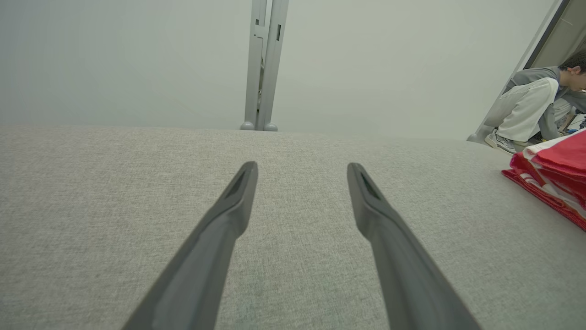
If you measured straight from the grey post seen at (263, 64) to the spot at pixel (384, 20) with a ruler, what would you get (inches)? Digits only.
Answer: 13.9
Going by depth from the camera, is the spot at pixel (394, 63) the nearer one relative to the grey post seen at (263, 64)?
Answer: no
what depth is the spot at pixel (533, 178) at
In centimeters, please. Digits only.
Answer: 33.2
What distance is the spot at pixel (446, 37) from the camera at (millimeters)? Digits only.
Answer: 684
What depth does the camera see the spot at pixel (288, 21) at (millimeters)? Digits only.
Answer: 539
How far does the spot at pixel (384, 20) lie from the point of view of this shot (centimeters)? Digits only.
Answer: 60.1
